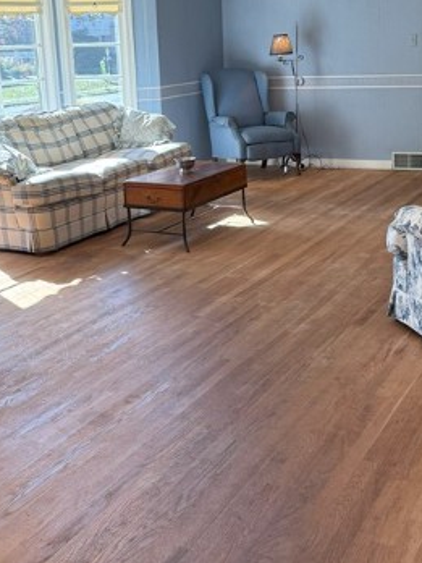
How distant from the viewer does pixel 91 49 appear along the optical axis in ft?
26.4

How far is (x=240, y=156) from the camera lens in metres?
8.40

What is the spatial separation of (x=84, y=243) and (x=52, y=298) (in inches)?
52.8

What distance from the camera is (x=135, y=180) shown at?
5.86m

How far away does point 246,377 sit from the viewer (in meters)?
3.78

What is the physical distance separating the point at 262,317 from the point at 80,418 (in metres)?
1.42

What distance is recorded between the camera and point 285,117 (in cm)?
864

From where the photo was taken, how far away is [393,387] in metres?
3.62

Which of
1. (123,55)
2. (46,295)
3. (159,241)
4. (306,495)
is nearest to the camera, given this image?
(306,495)

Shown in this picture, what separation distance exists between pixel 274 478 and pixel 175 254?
10.1 feet

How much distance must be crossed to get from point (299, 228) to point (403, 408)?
10.4ft

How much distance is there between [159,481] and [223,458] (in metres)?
0.27

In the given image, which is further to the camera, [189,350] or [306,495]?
[189,350]

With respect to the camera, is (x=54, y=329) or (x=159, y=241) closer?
(x=54, y=329)

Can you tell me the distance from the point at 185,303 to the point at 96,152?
2704 mm

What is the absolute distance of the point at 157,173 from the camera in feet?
20.1

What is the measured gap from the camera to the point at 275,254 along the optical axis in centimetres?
577

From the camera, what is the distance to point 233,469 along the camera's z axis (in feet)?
9.84

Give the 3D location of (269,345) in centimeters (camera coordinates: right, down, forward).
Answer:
(29, 31, 415)

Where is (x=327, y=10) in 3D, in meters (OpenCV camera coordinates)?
(1.22, -2.85, 8.66)

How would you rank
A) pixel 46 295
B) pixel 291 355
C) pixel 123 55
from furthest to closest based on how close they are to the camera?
pixel 123 55
pixel 46 295
pixel 291 355

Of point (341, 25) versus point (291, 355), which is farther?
point (341, 25)

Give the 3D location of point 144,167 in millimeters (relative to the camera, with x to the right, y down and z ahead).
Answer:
(-542, -937, 6822)
